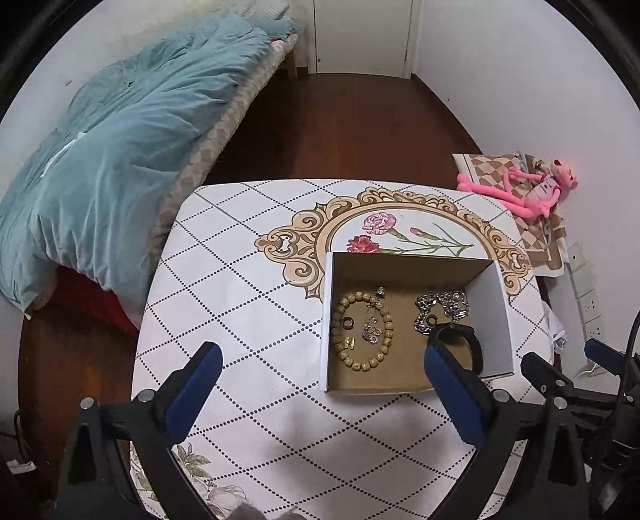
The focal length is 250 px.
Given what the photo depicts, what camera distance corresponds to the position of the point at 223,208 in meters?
0.34

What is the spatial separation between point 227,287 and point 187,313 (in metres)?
0.06

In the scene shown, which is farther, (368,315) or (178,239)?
(178,239)

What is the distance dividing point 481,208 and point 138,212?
0.52 meters

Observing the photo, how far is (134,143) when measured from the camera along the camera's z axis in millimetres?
245

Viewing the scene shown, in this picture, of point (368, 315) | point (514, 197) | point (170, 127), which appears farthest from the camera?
point (514, 197)

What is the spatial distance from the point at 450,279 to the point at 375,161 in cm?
95.5

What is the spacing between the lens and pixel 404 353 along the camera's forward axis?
0.789 ft

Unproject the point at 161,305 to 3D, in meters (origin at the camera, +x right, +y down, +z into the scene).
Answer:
(-0.209, 0.044, 0.269)

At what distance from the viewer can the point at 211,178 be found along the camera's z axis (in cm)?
102.4

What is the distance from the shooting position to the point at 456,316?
254mm

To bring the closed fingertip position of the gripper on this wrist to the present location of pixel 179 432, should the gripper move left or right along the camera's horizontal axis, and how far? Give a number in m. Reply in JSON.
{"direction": "left", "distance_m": 0.050}

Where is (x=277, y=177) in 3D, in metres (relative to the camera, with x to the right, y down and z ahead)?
(-0.194, -0.412, 1.003)

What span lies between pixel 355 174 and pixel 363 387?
0.95 meters

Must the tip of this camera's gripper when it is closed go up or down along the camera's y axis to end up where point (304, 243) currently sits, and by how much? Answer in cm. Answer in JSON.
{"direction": "up", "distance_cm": 7.0}

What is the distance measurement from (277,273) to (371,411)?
0.616 feet

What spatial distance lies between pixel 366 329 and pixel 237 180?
0.99 m

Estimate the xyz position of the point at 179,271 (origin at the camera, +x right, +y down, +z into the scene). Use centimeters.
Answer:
(-19.3, 0.0, 29.1)

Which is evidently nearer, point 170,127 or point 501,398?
point 501,398

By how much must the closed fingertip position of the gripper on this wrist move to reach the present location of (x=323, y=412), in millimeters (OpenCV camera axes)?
(1, 106, 87)

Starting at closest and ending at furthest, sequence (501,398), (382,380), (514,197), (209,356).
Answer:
(501,398), (209,356), (382,380), (514,197)

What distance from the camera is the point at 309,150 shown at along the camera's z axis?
108.6 cm

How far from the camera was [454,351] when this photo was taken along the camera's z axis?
0.777 ft

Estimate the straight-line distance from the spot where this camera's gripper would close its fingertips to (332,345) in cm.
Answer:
12.0

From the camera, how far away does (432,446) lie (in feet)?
0.63

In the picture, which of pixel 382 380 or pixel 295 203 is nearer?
pixel 382 380

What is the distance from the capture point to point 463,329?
0.705ft
